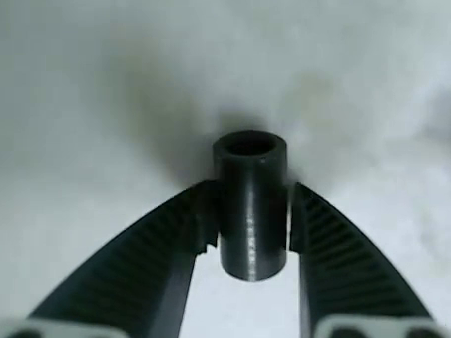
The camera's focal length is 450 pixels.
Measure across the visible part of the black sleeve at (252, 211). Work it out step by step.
Physical size ≈ 4.6 cm
Endpoints: (248, 129), (257, 280)
Size in the image = sqrt((257 - 248)^2 + (280 - 129)^2) = 151 px
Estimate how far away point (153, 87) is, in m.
0.127
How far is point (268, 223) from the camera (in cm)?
12.9
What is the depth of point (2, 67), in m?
0.125
